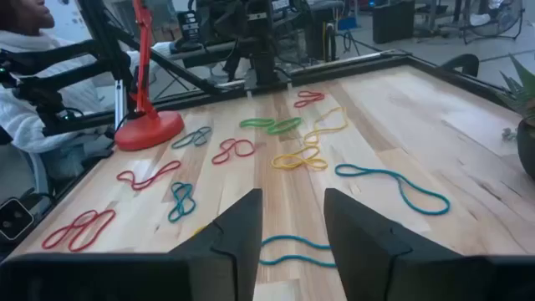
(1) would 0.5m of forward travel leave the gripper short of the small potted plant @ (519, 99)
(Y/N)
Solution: N.
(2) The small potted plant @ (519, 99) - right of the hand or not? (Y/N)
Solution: Y.
